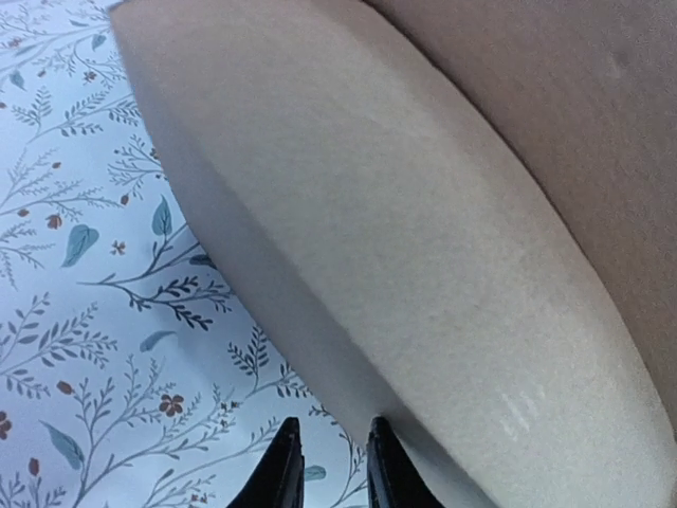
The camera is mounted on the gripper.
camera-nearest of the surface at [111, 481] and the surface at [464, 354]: the surface at [464, 354]
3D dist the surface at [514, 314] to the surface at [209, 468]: 18.3 centimetres
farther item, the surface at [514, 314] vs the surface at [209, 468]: the surface at [209, 468]
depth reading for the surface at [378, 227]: 7.3 centimetres
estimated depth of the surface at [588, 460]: 6.4 centimetres
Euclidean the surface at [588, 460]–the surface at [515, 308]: 4.7 centimetres
